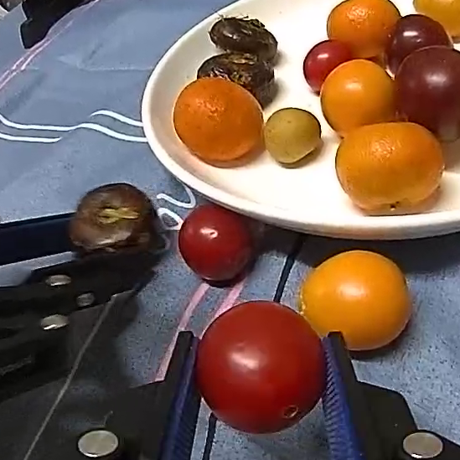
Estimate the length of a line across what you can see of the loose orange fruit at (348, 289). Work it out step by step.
Physical size ≈ 3.6 cm
Opposite edges: (323, 261), (394, 341)
Size in the image = √((394 - 323)² + (341 - 261)²) = 107 px
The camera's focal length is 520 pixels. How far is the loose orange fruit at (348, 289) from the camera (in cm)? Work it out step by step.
Depth = focal length × physical size / size in the image = 520 × 3.6 / 107 = 17.5 cm
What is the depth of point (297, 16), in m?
0.345
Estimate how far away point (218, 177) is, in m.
0.245
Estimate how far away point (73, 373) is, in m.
0.197
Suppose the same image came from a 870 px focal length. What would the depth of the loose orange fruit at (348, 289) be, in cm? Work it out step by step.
Depth = focal length × physical size / size in the image = 870 × 3.6 / 107 = 29.3 cm
